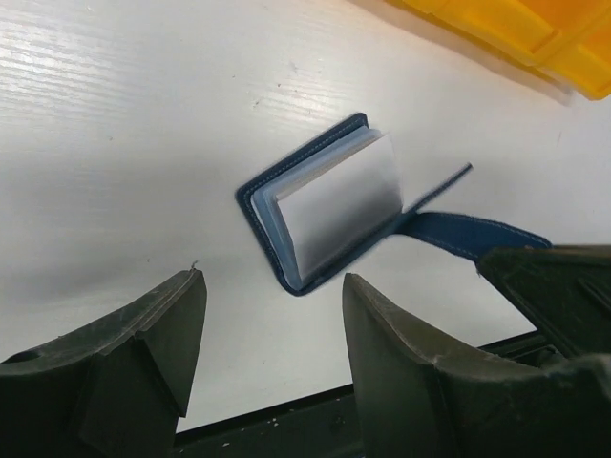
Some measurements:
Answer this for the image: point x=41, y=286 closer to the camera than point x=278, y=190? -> Yes.
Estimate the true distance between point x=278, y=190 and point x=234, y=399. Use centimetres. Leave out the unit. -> 13.5
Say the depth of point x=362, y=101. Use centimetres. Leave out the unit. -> 27.1
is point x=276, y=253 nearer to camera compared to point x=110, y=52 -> No.
